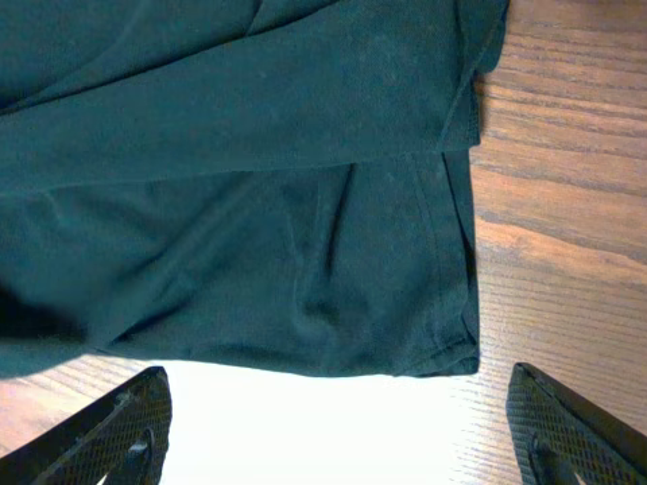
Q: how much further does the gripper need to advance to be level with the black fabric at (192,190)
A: Approx. 18.4 centimeters.
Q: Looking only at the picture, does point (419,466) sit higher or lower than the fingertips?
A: Lower.
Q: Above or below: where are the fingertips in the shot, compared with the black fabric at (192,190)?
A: Below.
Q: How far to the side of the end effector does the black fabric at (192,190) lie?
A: 8.9 centimeters to the left.
